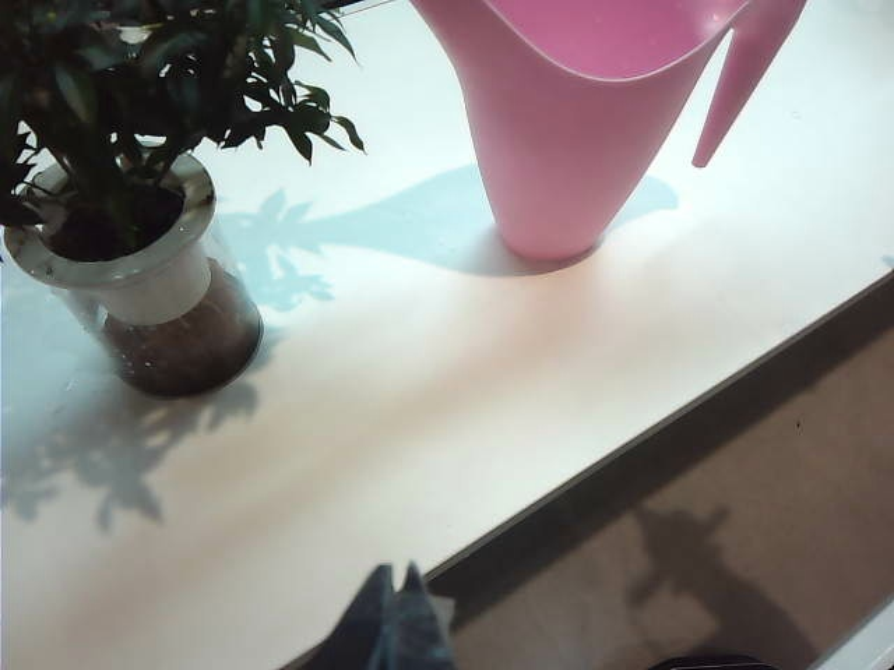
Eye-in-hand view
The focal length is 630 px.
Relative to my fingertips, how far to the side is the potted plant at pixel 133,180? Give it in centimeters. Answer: 17.6cm left
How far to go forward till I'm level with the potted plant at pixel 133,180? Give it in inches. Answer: roughly 11.3in
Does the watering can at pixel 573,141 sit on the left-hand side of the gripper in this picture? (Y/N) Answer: N
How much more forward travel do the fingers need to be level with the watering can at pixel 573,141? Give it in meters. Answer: roughly 0.322m
